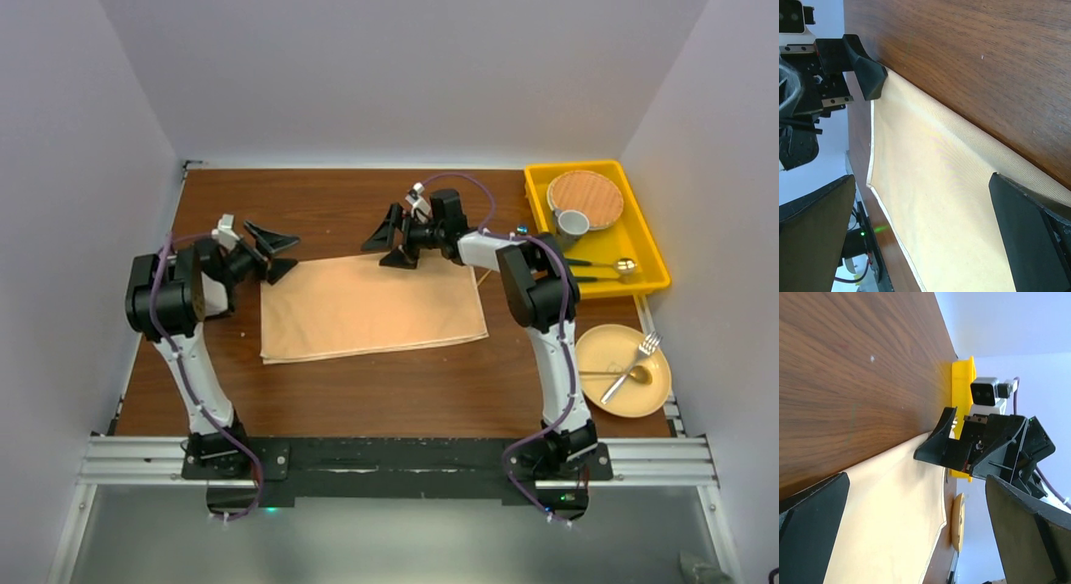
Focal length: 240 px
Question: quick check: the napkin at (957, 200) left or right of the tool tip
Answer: right

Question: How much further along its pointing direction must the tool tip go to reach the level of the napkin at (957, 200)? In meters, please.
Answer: 0.013 meters

